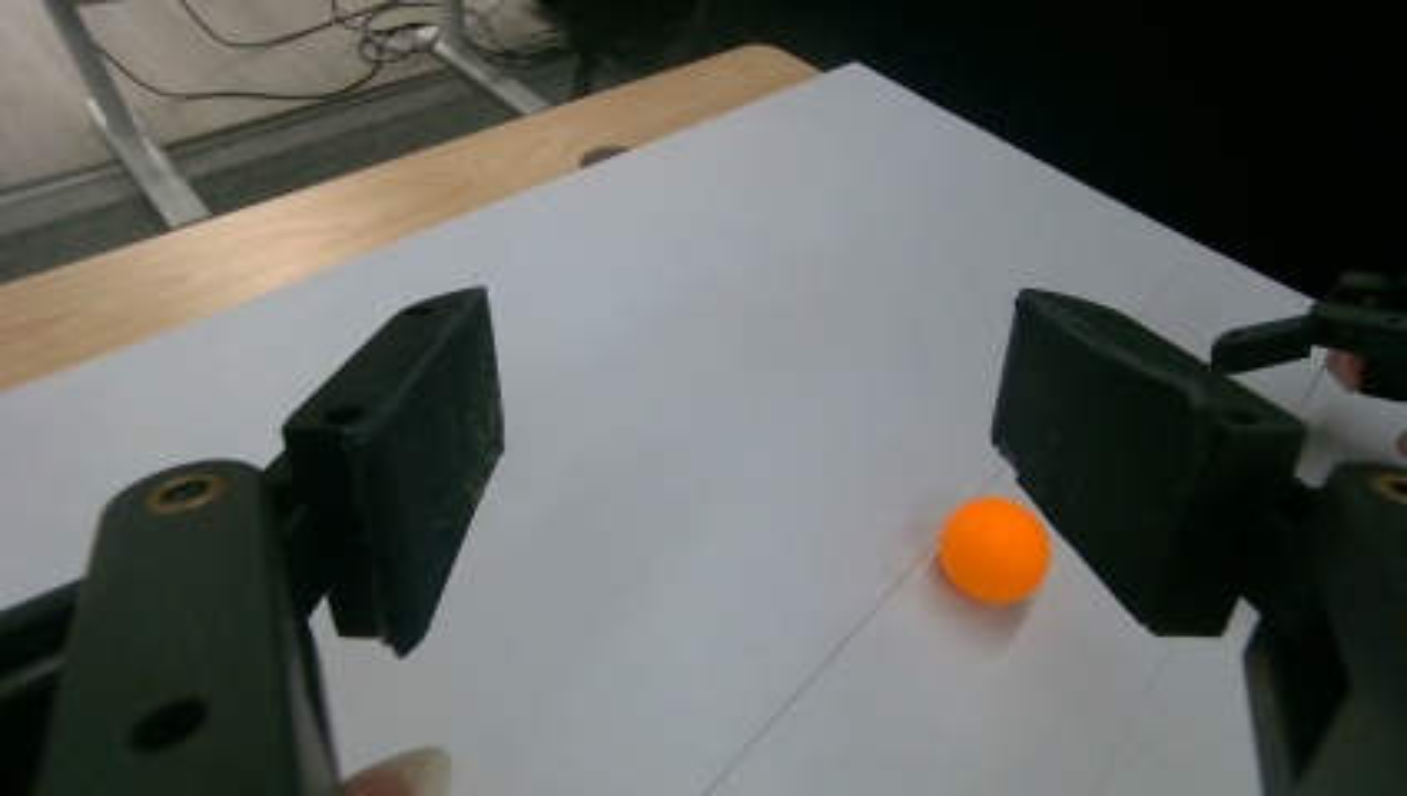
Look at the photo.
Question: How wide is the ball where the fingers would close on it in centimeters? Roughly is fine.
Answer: Roughly 4 centimetres

